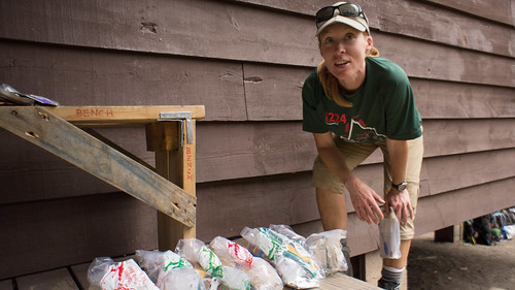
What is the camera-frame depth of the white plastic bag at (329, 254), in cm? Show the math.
Opposite edges: (327, 231), (327, 274)
Actual size across the view ≈ 15.6 cm
Size in pixels = 274 − 231 = 43 px
Focal length ≈ 410 px
Distance from the camera = focal length × actual size ÷ size in pixels = 410 × 15.6 ÷ 43 = 148.7 cm
